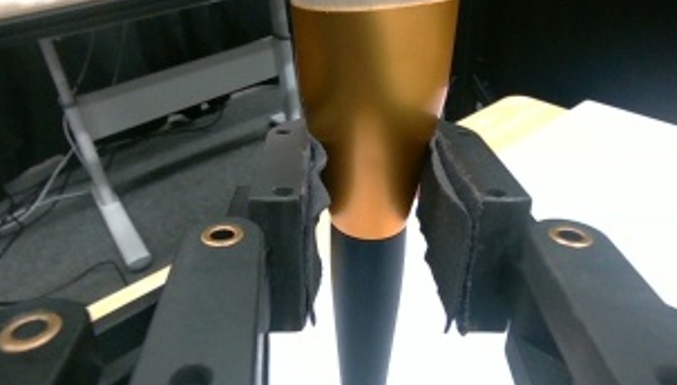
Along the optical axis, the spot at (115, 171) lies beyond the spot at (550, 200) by one hundred forty-five centimetres.
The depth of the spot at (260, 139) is two hundred two centimetres.
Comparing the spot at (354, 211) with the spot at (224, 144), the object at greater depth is the spot at (224, 144).
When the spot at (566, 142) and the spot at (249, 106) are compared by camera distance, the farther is the spot at (249, 106).
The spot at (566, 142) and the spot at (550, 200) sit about eleven centimetres from each other.
